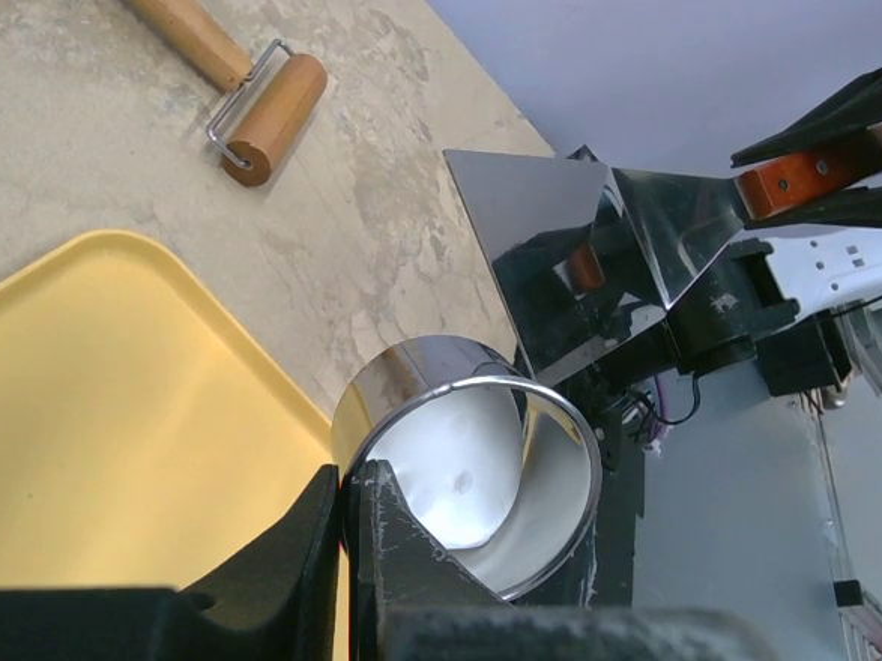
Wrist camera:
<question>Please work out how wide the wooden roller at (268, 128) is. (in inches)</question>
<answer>1.1in</answer>
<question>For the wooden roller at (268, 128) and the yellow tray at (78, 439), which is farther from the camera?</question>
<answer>the wooden roller</answer>
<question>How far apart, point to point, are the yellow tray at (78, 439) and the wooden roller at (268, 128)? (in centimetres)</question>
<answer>19.7cm</answer>
